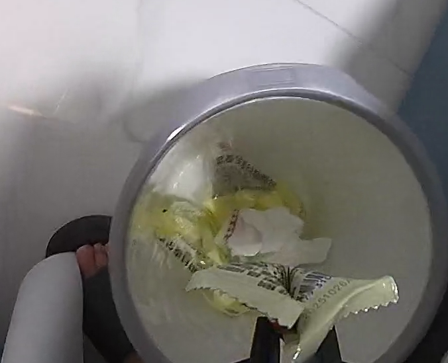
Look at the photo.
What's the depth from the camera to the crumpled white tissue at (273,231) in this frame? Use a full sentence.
From the viewpoint of this photo, the crumpled white tissue at (273,231) is 35.9 centimeters away.
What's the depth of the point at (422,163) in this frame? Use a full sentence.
From the viewpoint of this photo, the point at (422,163) is 21.8 centimeters away.
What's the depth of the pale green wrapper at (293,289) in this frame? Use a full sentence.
From the viewpoint of this photo, the pale green wrapper at (293,289) is 11.6 centimeters away.
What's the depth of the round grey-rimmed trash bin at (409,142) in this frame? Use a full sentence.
From the viewpoint of this photo, the round grey-rimmed trash bin at (409,142) is 21.7 centimeters away.
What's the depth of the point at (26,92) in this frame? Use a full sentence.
From the viewpoint of this photo, the point at (26,92) is 40.9 centimeters away.
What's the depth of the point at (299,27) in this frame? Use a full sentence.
From the viewpoint of this photo, the point at (299,27) is 44.7 centimeters away.
